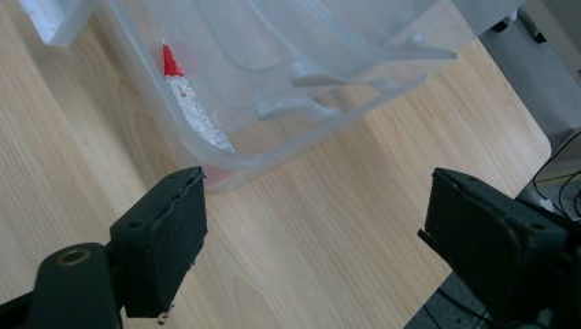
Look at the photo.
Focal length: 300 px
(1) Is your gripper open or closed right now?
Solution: It's open.
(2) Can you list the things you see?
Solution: I see a clear plastic bin, a red and white item inside it, a light wood table, black gripper fingers, and some dark cables.
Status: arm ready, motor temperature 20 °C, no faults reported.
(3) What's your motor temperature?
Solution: 20 °C
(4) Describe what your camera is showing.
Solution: My open black gripper is above a light wood table, facing a clear plastic bin with a red and white item in it, with cables visible off the table's edge.
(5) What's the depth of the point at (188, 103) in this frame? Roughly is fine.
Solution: around 9 inches
